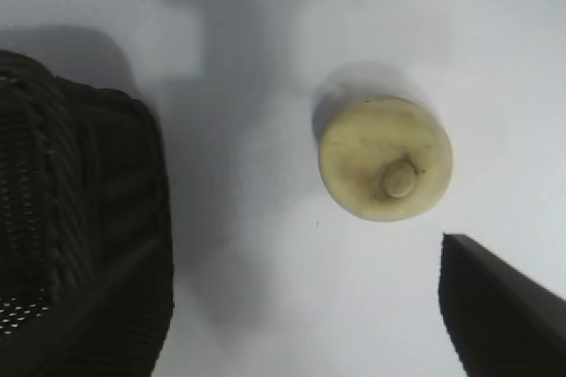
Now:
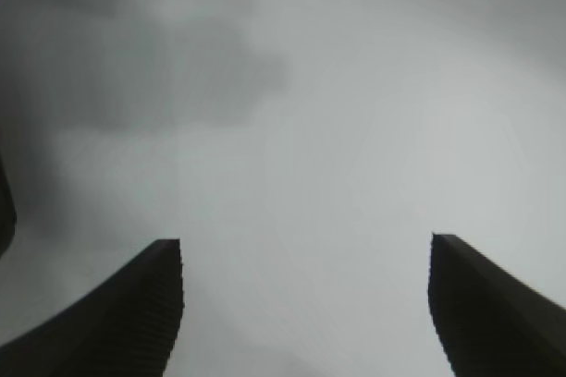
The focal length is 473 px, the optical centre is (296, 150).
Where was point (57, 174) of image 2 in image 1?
[219, 190]
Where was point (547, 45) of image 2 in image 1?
out of view
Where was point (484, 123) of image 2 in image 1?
out of view
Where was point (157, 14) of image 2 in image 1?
[343, 30]
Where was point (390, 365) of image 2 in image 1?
out of view
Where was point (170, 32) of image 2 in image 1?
[354, 50]
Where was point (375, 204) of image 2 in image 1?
out of view
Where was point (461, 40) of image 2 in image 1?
out of view
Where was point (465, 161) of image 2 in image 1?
out of view
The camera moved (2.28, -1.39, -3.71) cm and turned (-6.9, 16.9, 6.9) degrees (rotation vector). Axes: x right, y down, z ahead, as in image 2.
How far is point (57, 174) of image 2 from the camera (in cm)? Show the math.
Match in image 1: (219, 190)
Lens distortion: small
With the camera's turn undone = (219, 190) rotated by (6.9, -16.9, -6.9) degrees = (67, 153)
Parallax in y = 153 - 174 = -21 px
Pixels from centre = 153 - 150 = 3 px
Depth = (focal length * move down - pixels from centre * move ahead) / parallax = (473 * (-1.39) - 3 * (-3.71)) / (-21) = (-657.47 - (-11.13)) / (-21) = -646.34 / (-21) = 30.8 cm
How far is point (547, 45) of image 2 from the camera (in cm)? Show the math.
Match in image 1: out of view, so can't triangulate
Depth ~ 29.1 cm
